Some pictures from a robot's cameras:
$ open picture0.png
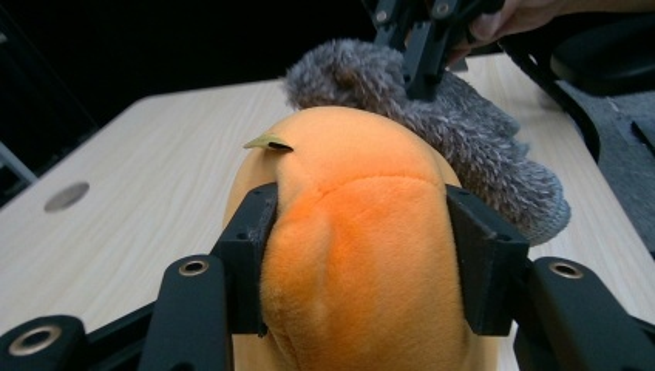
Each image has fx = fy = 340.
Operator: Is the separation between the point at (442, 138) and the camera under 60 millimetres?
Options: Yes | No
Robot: No
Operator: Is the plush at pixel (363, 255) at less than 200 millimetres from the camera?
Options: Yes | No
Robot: Yes
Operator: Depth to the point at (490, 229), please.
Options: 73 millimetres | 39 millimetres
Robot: 73 millimetres
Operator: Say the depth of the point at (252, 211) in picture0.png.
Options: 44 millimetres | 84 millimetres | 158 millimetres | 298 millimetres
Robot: 84 millimetres
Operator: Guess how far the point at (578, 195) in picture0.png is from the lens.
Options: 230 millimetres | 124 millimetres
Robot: 230 millimetres
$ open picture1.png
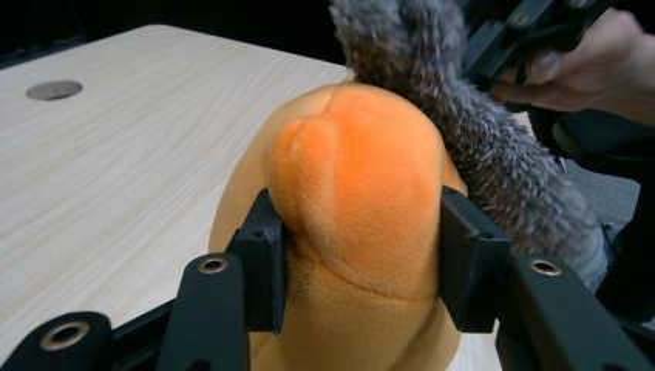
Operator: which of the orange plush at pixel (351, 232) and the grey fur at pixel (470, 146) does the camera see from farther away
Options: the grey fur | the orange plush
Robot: the grey fur
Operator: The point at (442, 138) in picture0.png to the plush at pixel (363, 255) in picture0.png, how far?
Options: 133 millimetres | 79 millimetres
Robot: 79 millimetres
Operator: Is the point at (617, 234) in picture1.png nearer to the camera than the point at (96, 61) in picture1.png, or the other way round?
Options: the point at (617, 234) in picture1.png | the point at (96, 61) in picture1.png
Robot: the point at (96, 61) in picture1.png
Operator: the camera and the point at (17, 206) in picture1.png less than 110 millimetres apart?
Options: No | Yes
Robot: No
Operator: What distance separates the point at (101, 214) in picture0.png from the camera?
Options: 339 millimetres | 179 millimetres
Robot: 339 millimetres
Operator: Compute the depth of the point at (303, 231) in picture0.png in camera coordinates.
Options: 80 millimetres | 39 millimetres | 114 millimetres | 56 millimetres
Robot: 80 millimetres
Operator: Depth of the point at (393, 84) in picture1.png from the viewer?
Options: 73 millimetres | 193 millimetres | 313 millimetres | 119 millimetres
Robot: 119 millimetres
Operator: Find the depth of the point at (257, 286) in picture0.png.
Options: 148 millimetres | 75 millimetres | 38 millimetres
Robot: 75 millimetres
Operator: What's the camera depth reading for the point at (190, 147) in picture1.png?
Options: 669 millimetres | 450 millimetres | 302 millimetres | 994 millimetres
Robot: 302 millimetres
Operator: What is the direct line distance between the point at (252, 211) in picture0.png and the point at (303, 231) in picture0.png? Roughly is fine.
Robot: 14 millimetres
